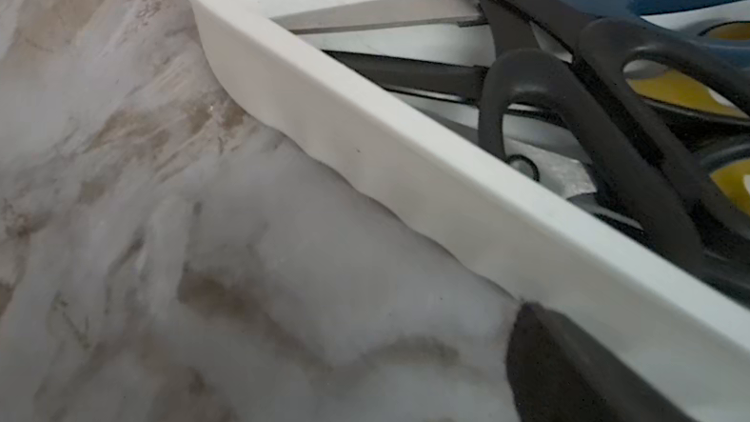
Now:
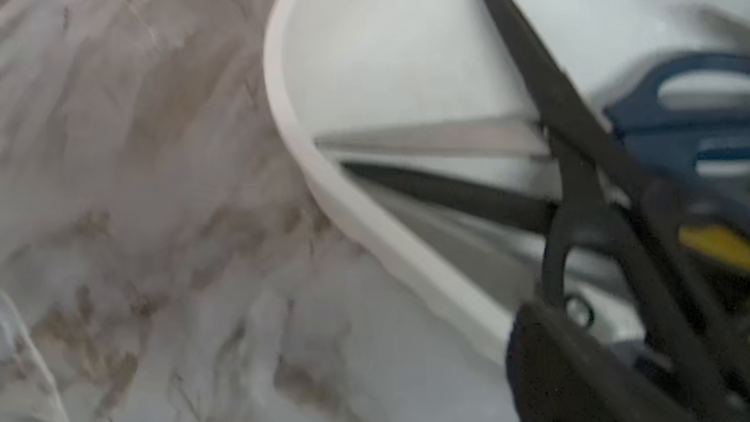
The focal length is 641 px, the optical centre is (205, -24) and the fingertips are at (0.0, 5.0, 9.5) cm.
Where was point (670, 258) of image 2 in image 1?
[617, 96]
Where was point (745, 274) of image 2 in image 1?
[699, 115]
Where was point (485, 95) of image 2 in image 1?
out of view
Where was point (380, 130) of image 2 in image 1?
[296, 14]
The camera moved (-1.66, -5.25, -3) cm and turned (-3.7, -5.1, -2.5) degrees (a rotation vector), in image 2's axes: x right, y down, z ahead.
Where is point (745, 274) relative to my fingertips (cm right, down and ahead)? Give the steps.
In image 1: (699, 115)
Lens distortion: small
Corrected for the turn = (699, 115) rotated by (3.7, 5.1, 2.5) degrees = (783, 105)
Parallax in y = 105 - 274 = -169 px
Pixels from centre = 105 - (-24) = 129 px
Depth = (focal length * move down - pixels from centre * move ahead) / parallax = (641 * (-5.25) - 129 * (-3)) / (-169) = (-3365.25 - (-387)) / (-169) = -2978.25 / (-169) = 17.6 cm
Right of the camera ≈ 14.9 cm
Down from the camera ≈ 7.7 cm
Offset = (right, down, depth) - fingertips = (14.9, 7.7, 17.6) - (0.0, 5.0, 9.5) = (14.9, 2.7, 8.1) cm
If I closed now, would that point be between the fingertips? no
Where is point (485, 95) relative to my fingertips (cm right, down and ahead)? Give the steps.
In image 1: out of view, so can't triangulate
Depth ≈ 23.8 cm
Right of the camera ≈ 10.4 cm
Down from the camera ≈ 4.1 cm
Offset = (right, down, depth) - fingertips = (10.4, 4.1, 23.8) - (0.0, 5.0, 9.5) = (10.4, -0.9, 14.3) cm
If I closed now, would that point be between the fingertips? no
